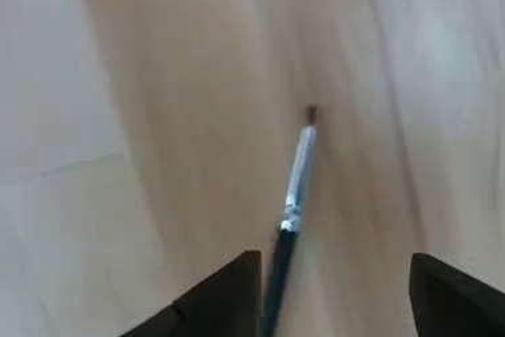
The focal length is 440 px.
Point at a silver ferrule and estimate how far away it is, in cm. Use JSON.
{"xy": [297, 189], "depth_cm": 12.6}
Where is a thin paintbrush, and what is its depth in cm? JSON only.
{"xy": [290, 225], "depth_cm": 12.8}
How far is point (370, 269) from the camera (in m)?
0.131
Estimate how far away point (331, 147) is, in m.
0.123
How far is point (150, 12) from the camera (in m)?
0.116
